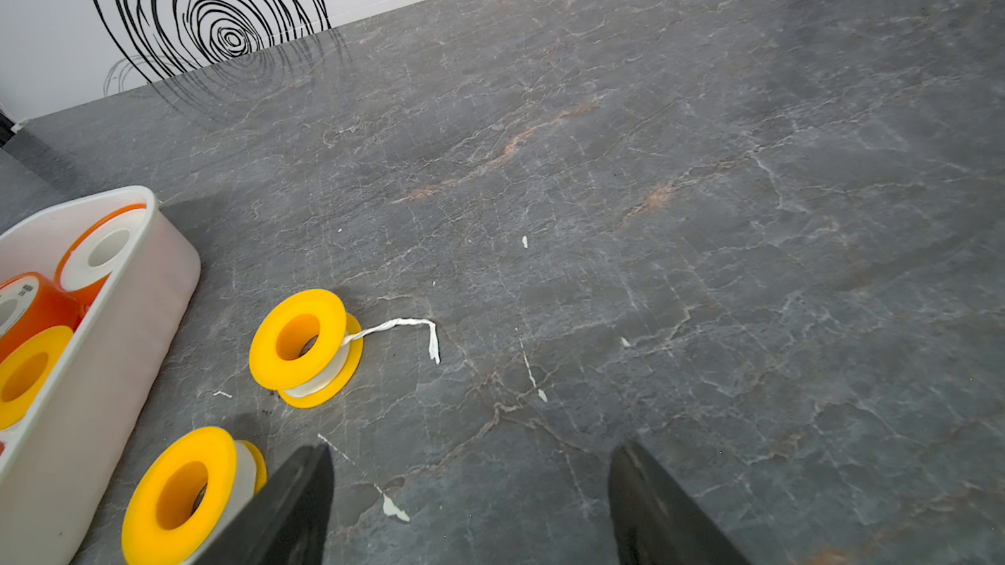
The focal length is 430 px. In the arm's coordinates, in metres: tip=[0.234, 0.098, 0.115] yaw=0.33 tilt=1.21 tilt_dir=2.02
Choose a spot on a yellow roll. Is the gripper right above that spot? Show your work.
Yellow roll: pixel (311, 375)
Spot straight below the gripper: (551, 539)
Offset right in the picture ~ -0.114 m
Offset up in the picture ~ 0.066 m
Picture right, in the arm's axes = (cos(yaw), sin(yaw)) = (cos(0.33), sin(0.33)) = (0.946, 0.324)
Picture up, in the arm's axes = (-sin(yaw), cos(yaw)) = (-0.324, 0.946)
Move = offset right * picture right + offset up * picture up = -0.114 * (0.946, 0.324) + 0.066 * (-0.324, 0.946) = (-0.129, 0.025) m
Goal = tip + move = (0.234, 0.098) + (-0.129, 0.025) = (0.105, 0.123) m
Distance to move = sqrt((-0.129)**2 + 0.025**2) = 0.131 m
Lined up (within 0.02 m)? 0.131 >= 0.02, so no
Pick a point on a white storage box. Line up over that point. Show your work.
White storage box: pixel (15, 541)
Spot straight below the gripper: (551, 539)
Offset right in the picture ~ -0.237 m
Offset up in the picture ~ 0.000 m
Picture right, in the arm's axes = (cos(yaw), sin(yaw)) = (cos(0.33), sin(0.33)) = (0.946, 0.324)
Picture up, in the arm's axes = (-sin(yaw), cos(yaw)) = (-0.324, 0.946)
Move = offset right * picture right + offset up * picture up = -0.237 * (0.946, 0.324) + 0.000 * (-0.324, 0.946) = (-0.224, -0.077) m
Goal = tip + move = (0.234, 0.098) + (-0.224, -0.077) = (0.010, 0.021) m
Distance to move = sqrt((-0.224)**2 + (-0.077)**2) = 0.237 m
Lined up before moving (within 0.02 m)? 0.237 >= 0.02, so no
